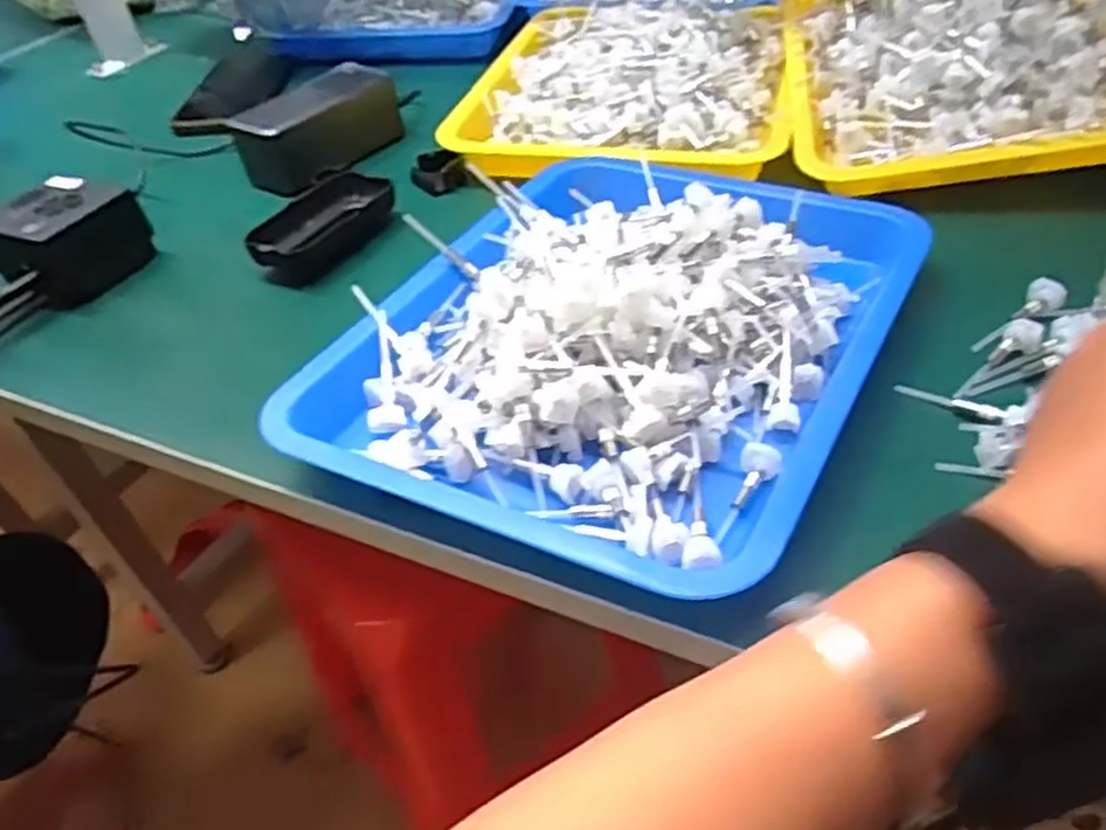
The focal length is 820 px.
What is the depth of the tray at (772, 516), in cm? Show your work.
Opposite edges: (275, 389), (770, 572)
Actual span ~ 28.4 cm
Span in pixels = sqrt((770 - 275)**2 + (572 - 389)**2) = 528 px
Distance = focal length * actual span / span in pixels = 820 * 28.4 / 528 = 44.1 cm
